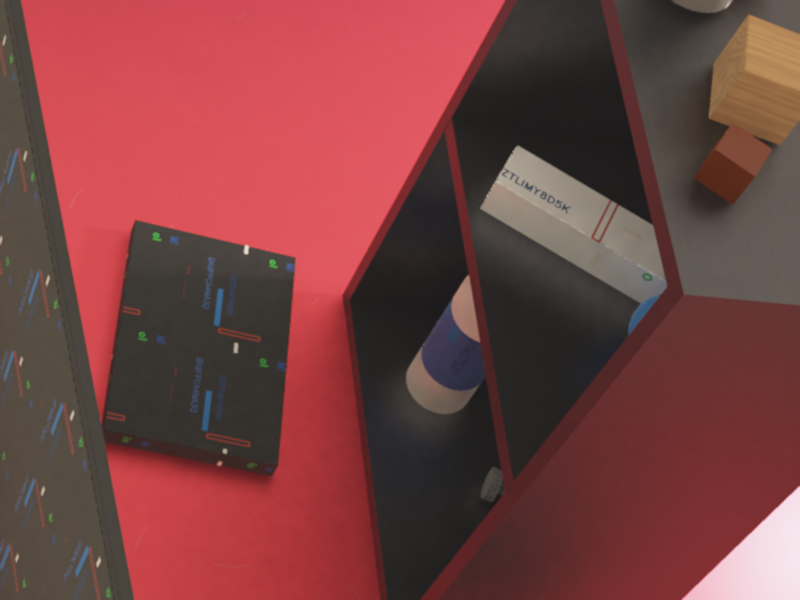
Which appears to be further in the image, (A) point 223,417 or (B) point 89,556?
(A) point 223,417

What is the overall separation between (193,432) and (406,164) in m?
0.400

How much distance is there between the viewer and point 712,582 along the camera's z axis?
1686 mm

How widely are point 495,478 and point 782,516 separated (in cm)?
30.6

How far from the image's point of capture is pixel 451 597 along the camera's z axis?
1.444m

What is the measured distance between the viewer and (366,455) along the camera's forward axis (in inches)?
64.10

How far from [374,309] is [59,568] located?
649 millimetres

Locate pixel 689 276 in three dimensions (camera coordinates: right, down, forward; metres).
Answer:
(0.170, -0.014, 1.127)

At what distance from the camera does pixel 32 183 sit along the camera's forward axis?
3.728 feet

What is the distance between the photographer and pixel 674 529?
138.9cm

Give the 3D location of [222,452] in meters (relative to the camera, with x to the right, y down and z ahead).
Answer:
(-0.146, 0.125, 1.570)

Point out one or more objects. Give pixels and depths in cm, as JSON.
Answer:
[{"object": "box", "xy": [200, 349], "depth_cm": 161.9}]

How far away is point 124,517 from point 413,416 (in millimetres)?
275

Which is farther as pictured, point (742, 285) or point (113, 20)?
point (113, 20)

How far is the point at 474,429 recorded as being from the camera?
167.3cm

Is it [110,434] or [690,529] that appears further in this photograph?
[110,434]

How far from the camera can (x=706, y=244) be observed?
114.7 cm

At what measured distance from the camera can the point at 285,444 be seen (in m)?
1.619
